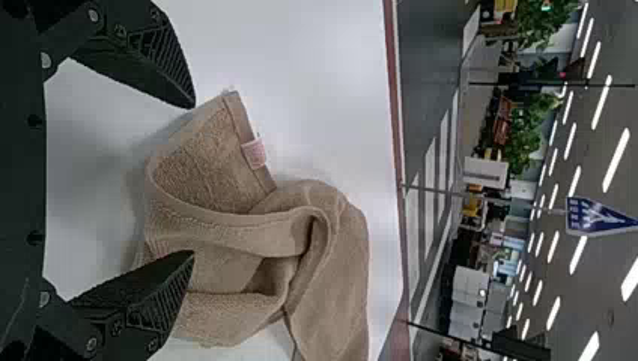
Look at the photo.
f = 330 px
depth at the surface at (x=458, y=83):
620.6 cm
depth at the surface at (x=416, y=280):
539.3 cm
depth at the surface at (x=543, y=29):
721.3 cm
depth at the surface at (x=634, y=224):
268.8 cm
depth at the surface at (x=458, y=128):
671.3 cm
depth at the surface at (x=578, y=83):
525.6 cm
